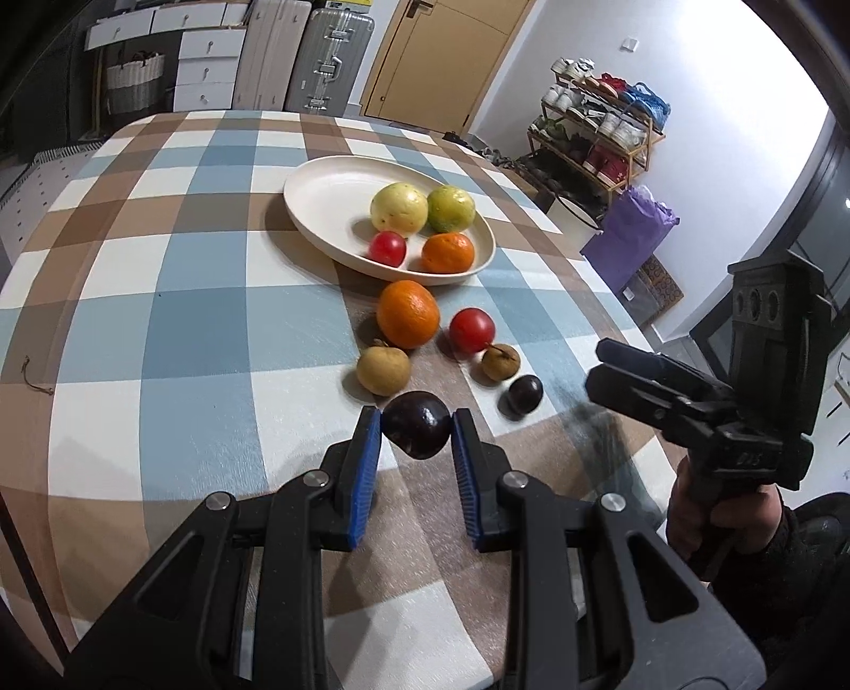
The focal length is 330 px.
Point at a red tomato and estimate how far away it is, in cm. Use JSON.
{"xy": [472, 328], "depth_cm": 24.1}
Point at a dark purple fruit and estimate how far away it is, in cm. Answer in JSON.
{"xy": [416, 437], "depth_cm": 12.1}
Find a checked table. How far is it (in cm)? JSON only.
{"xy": [159, 328], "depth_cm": 17.1}
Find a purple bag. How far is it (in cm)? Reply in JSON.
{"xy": [632, 229], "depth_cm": 130.4}
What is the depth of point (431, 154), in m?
0.566
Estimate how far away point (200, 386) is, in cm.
16.3
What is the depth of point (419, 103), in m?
2.525
